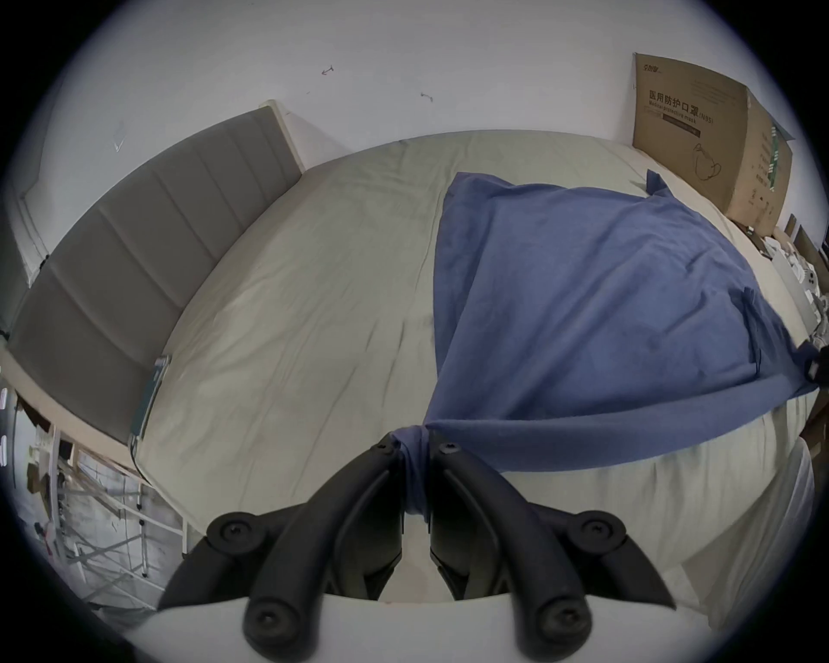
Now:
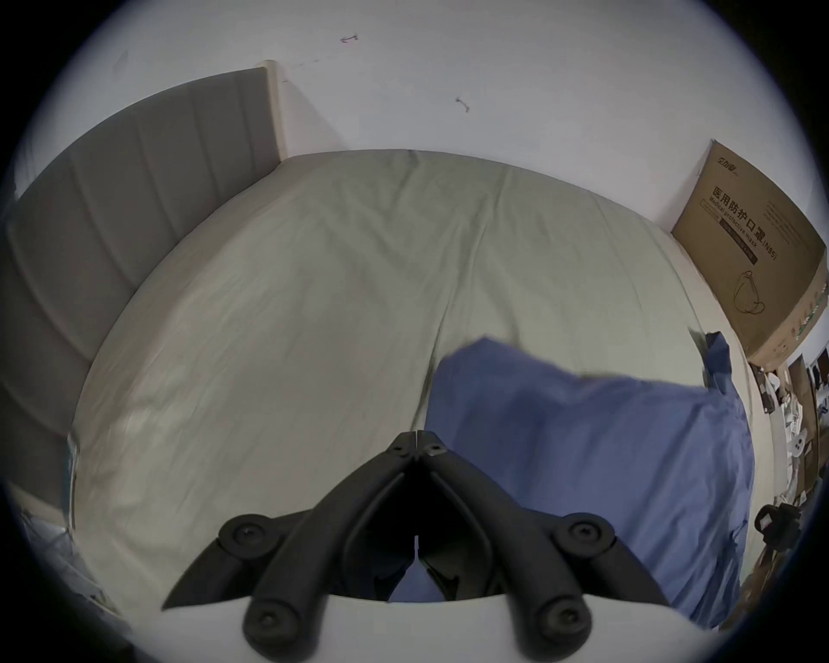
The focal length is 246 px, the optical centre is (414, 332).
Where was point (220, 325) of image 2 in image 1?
[313, 232]
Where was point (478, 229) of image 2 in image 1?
[455, 162]
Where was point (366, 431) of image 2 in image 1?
[414, 227]
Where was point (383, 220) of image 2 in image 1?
[397, 173]
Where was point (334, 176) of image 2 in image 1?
[353, 166]
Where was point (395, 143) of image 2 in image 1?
[387, 139]
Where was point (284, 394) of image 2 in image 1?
[366, 232]
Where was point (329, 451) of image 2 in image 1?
[396, 238]
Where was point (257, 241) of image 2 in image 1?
[319, 202]
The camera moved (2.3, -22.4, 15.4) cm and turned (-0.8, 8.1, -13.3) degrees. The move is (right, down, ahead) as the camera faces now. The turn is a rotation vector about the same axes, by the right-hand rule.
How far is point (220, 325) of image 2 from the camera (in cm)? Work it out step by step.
Same point in image 1: (313, 232)
Lens distortion: too large to triangulate
Depth ≈ 21.7 cm
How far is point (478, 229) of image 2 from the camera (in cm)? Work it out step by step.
Same point in image 1: (455, 162)
Lens distortion: too large to triangulate
Depth ≈ 33.0 cm
